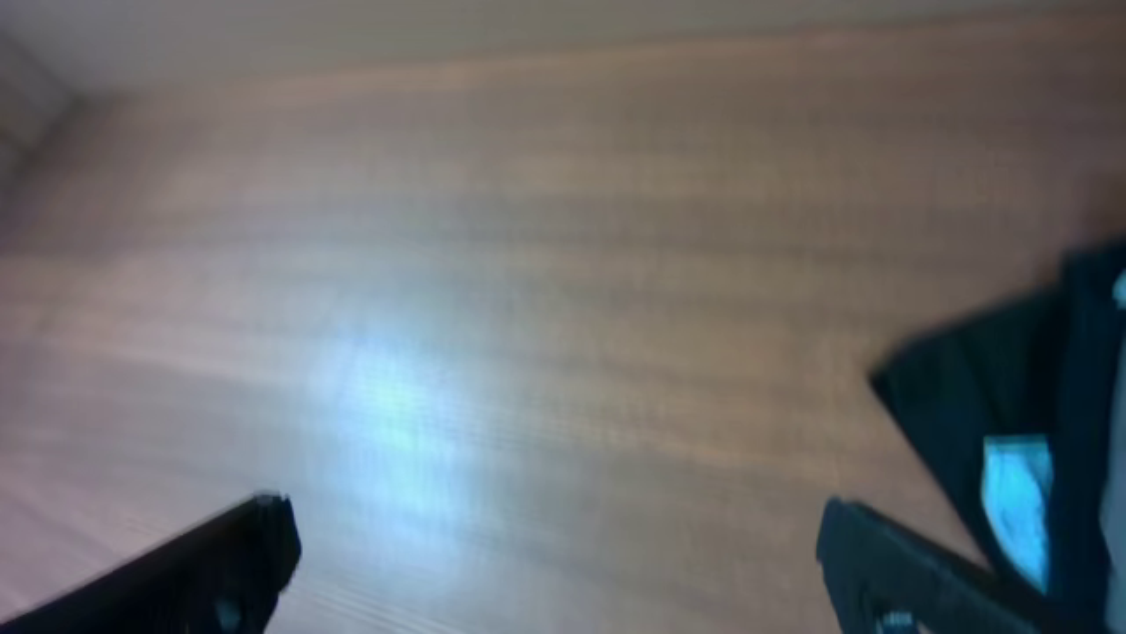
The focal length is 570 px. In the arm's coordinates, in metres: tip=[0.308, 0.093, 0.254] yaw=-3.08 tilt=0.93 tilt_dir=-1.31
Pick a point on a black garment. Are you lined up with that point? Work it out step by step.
Black garment: at (1007, 375)
Going straight down, the gripper lands at: (676, 586)
Offset right in the picture ≈ 0.191 m
Offset up in the picture ≈ 0.105 m
Picture right, in the arm's axes = (cos(yaw), sin(yaw)) = (cos(-3.08), sin(-3.08)) = (-0.998, -0.062)
Picture up, in the arm's axes = (-sin(yaw), cos(yaw)) = (0.062, -0.998)
Move = offset right * picture right + offset up * picture up = 0.191 * (-0.998, -0.062) + 0.105 * (0.062, -0.998) = (-0.184, -0.117) m
Goal = tip + move = (0.308, 0.093) + (-0.184, -0.117) = (0.124, -0.024) m
Length of the move = sqrt((-0.184)^2 + (-0.117)^2) = 0.218 m
Lined up (within 0.02 m)? 0.218 >= 0.02, so no
